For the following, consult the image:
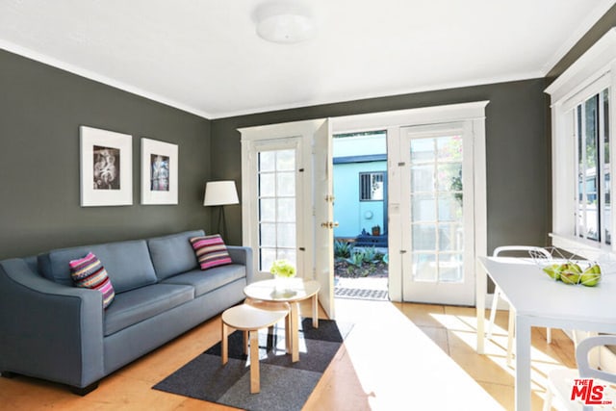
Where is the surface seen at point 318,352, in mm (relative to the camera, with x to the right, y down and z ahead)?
(79, 1157, 2635)

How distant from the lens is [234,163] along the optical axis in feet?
15.5

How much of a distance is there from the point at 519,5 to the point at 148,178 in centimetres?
368

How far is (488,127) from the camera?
11.7 ft

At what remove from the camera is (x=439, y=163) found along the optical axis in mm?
3730

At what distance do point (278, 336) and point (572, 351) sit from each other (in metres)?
2.33

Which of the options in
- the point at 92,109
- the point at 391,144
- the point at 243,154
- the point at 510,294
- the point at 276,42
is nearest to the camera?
the point at 510,294

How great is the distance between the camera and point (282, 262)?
2.88 m

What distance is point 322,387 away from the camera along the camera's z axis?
2.16 metres

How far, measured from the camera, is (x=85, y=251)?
2633 mm

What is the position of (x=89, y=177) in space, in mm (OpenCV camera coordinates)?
(-2023, -259, 3111)

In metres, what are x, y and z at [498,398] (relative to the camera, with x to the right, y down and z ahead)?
(1.14, 1.16, 2.01)

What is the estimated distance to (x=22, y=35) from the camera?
244 cm

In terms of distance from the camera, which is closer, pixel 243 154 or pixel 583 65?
pixel 583 65

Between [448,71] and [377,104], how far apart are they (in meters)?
0.86

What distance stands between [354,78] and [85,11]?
230cm

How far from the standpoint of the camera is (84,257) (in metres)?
2.56

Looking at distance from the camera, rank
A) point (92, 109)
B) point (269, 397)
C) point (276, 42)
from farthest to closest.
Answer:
point (92, 109) > point (276, 42) > point (269, 397)

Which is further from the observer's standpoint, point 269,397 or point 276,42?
point 276,42

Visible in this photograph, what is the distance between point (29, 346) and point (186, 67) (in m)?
2.47

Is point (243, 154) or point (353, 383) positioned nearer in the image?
point (353, 383)

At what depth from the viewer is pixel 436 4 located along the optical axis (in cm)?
215

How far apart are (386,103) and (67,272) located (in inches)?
137
